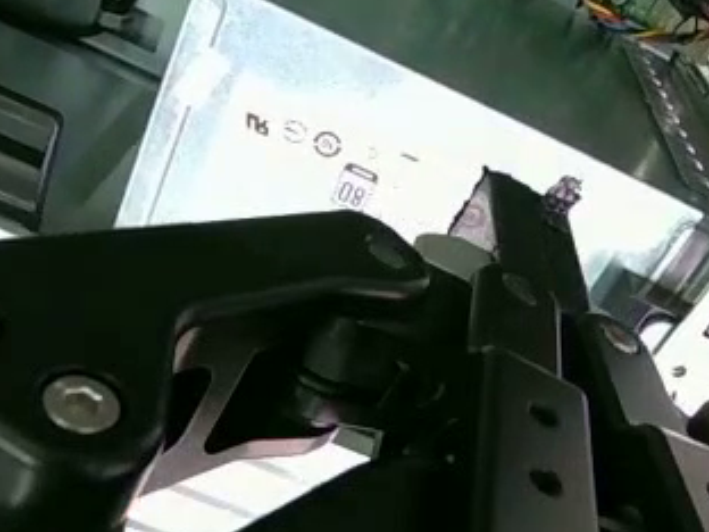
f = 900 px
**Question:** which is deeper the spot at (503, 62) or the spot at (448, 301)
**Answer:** the spot at (503, 62)

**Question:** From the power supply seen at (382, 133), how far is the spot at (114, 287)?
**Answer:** 5 inches

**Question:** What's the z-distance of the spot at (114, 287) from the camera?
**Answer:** 3 inches

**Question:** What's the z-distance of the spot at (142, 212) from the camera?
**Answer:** 9 inches

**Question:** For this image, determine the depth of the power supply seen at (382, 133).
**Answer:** 8 inches

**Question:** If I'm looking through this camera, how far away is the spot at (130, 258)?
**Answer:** 4 inches

